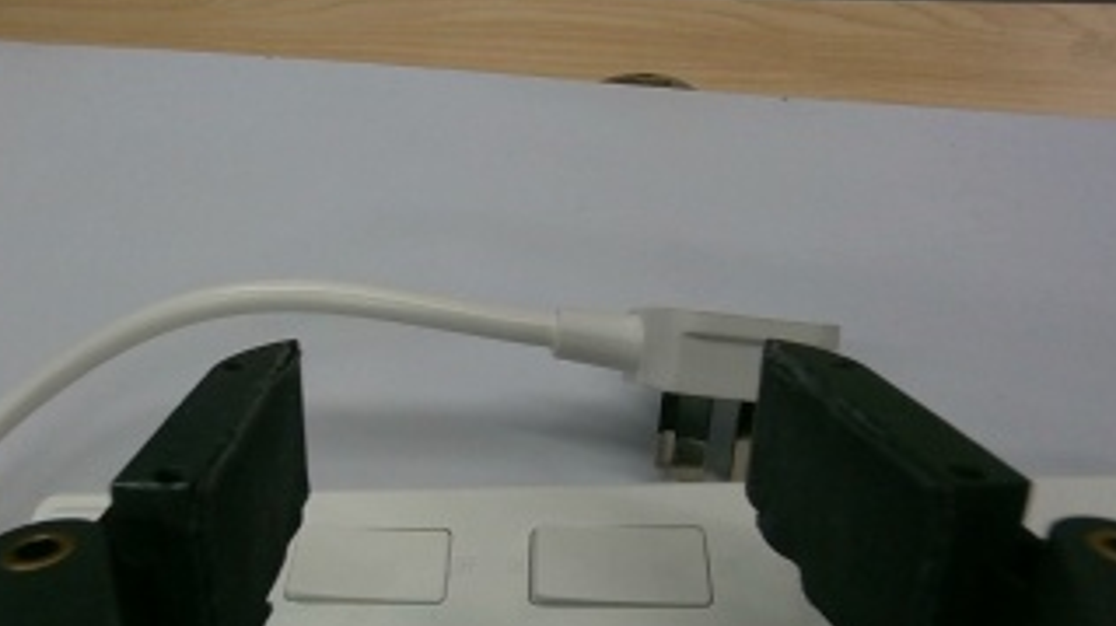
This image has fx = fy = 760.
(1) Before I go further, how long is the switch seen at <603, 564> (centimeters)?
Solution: 2.9 cm
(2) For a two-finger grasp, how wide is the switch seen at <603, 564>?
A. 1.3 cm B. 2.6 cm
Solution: A
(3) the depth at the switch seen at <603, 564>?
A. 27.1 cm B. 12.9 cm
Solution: B
